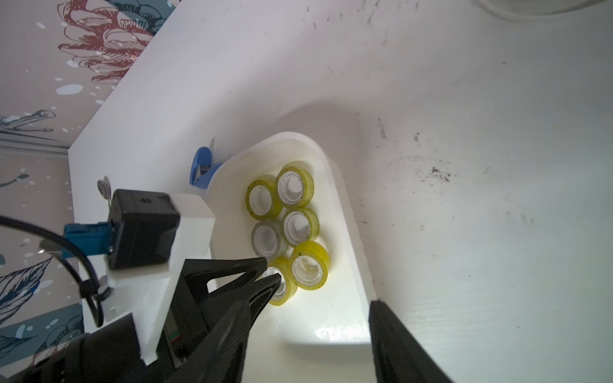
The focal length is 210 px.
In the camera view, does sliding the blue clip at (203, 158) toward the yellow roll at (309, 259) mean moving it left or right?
right
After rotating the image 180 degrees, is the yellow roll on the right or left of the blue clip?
left
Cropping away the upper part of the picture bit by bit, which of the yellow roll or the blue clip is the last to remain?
the yellow roll
